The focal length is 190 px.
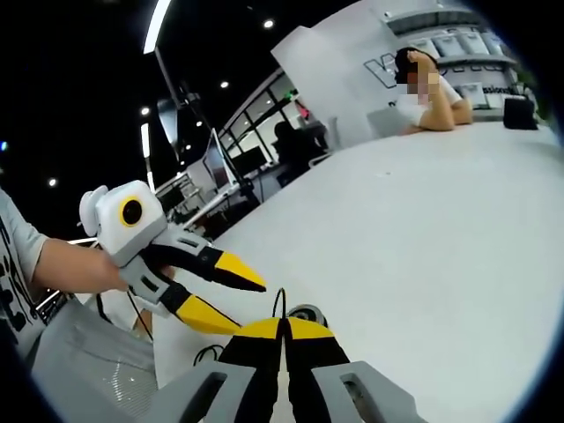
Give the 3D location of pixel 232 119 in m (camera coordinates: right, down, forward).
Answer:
(-1.261, -2.575, 3.932)

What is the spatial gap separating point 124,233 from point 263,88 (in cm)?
401.2

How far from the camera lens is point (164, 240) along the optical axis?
0.166 m

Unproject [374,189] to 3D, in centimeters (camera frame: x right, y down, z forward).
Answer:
(18.7, -7.4, 35.0)

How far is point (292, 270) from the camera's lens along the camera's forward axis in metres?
0.254

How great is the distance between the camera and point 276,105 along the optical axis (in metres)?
3.271

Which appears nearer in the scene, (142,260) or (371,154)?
(142,260)

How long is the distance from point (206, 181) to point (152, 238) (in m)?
5.358

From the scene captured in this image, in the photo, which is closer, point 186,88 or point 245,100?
point 186,88

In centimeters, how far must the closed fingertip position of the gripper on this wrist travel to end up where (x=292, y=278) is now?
11.1

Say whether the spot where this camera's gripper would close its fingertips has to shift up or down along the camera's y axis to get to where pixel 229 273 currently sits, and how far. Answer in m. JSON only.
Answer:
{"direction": "up", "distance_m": 0.021}

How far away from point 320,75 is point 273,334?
272.4cm

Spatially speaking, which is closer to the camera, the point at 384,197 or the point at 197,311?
the point at 197,311

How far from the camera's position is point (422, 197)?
23.4 centimetres

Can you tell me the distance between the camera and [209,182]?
4.982 meters

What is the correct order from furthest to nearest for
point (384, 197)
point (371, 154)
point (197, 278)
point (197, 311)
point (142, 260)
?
point (371, 154)
point (197, 278)
point (384, 197)
point (142, 260)
point (197, 311)

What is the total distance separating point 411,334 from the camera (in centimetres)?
9.8

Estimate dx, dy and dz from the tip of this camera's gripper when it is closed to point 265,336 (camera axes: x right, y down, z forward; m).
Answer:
(-0.013, -0.009, -0.048)

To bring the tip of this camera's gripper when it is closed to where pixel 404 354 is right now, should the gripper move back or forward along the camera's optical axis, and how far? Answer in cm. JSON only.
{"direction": "back", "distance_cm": 3.8}

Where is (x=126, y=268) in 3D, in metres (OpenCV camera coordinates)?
(-0.150, 0.042, 0.128)

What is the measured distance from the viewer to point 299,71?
1973mm

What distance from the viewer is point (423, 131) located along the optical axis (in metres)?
0.603

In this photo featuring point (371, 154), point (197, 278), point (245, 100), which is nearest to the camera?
point (197, 278)

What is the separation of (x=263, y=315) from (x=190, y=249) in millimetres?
111

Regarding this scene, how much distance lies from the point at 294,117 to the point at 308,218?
3524mm

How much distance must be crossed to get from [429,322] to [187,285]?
0.451 m

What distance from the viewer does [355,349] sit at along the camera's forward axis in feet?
0.376
